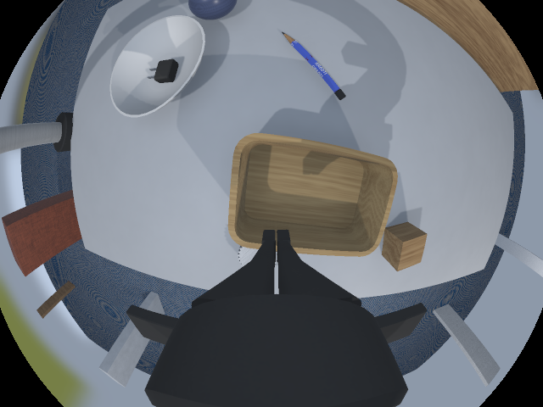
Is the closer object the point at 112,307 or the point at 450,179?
the point at 450,179

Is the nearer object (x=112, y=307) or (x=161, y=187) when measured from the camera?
(x=161, y=187)

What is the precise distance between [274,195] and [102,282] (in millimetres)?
2243

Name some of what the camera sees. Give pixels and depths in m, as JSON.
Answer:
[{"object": "plug", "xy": [165, 71], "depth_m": 0.159}, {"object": "pencil", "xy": [316, 67], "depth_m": 0.174}, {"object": "bowl", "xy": [146, 56], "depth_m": 0.158}, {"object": "bin", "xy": [310, 195], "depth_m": 0.226}, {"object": "cube", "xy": [403, 245], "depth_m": 0.195}]

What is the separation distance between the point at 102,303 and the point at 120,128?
8.583ft

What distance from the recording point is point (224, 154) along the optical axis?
0.215 m

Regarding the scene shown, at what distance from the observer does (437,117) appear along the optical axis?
7.47 inches

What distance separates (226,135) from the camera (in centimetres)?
20.8

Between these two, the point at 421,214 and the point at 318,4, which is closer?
the point at 318,4

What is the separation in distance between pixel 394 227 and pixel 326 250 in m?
0.150

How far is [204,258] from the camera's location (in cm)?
25.6

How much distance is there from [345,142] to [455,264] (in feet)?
1.486

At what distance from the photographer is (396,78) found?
7.02 inches

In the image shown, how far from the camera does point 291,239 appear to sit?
18.8cm

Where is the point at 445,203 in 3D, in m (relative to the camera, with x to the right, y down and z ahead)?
(0.329, -0.001, 0.231)

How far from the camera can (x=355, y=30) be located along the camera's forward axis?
0.159 m

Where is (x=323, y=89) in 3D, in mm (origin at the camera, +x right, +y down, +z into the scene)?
(66, -144, 191)

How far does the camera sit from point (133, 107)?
0.553 feet
